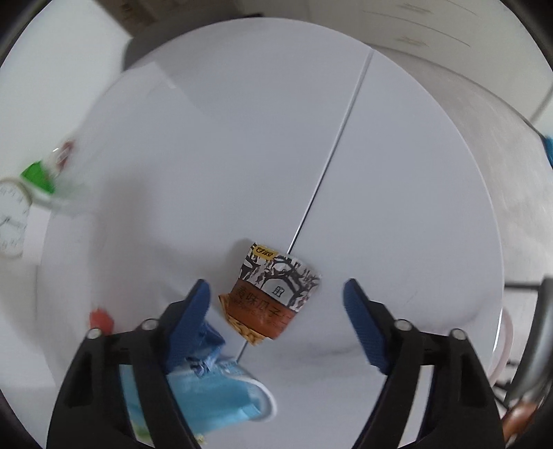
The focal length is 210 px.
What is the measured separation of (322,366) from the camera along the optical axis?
124 millimetres

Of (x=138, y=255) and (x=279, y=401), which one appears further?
(x=138, y=255)

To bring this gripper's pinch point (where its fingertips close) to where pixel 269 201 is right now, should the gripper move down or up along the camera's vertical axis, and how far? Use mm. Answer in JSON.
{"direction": "up", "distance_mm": 56}

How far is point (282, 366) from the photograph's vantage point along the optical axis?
0.13 m

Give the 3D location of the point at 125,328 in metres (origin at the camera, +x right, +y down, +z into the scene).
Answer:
(-0.173, 0.117, 0.179)

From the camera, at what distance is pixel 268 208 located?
0.529 feet

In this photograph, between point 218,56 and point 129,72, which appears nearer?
point 218,56

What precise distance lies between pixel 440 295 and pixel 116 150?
0.45 metres

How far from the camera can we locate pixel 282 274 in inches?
5.27

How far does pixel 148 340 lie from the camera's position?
0.208ft

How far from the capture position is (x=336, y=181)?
0.495ft

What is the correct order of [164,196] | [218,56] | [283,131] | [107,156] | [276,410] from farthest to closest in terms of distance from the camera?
[107,156] > [218,56] > [164,196] > [283,131] > [276,410]

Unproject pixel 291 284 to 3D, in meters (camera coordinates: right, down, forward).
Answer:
(0.010, 0.037, 0.133)

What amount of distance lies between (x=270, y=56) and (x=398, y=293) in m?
0.29

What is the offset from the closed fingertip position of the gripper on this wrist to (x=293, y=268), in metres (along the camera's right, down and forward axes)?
(0.010, -0.010, 0.008)

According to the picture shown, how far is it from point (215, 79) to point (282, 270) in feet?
0.84

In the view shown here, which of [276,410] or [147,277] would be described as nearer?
[276,410]

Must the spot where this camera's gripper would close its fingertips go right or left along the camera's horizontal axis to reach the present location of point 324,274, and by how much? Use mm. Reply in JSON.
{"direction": "right", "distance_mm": 31}

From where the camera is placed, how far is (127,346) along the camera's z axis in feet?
0.20

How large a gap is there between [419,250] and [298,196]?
9.7 centimetres

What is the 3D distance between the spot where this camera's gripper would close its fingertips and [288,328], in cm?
3.6

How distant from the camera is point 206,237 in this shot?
17.1cm

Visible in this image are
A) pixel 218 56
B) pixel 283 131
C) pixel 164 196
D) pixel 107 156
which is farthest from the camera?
pixel 107 156

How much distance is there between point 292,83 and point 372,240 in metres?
0.17

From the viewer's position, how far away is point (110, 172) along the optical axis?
253 mm

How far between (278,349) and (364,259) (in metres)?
0.09

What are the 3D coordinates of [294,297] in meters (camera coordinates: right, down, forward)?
(0.012, 0.045, 0.131)
